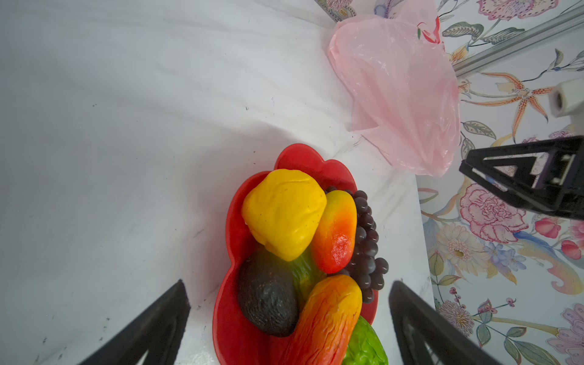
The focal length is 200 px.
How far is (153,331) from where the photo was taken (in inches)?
2.74

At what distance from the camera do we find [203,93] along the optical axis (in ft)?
0.731

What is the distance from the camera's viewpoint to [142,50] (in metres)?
0.189

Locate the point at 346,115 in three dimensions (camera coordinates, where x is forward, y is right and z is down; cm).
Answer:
(42.5, 11.9, -12.1)

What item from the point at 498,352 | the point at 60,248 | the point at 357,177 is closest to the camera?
the point at 60,248

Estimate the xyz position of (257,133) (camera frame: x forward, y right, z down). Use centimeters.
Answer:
(26.2, -4.1, -5.3)

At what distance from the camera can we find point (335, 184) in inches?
11.61

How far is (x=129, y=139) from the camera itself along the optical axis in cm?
17.1

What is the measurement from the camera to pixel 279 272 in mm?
188

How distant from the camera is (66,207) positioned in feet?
0.464

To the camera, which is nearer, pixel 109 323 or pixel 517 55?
pixel 109 323

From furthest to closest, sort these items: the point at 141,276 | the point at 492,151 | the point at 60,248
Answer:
the point at 492,151
the point at 141,276
the point at 60,248

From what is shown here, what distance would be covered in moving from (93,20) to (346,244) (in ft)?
0.940

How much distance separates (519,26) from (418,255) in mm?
623

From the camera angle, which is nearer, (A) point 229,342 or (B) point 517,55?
(A) point 229,342

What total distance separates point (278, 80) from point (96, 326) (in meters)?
0.306

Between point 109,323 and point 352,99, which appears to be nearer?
point 109,323

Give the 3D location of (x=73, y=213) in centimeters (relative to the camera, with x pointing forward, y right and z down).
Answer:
(14.3, -15.1, 2.3)

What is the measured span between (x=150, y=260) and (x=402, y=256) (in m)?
0.522

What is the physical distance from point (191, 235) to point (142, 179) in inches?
2.42

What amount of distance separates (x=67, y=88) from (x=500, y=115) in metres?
0.891

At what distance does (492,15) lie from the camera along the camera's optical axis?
0.515 m

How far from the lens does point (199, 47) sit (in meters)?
0.229
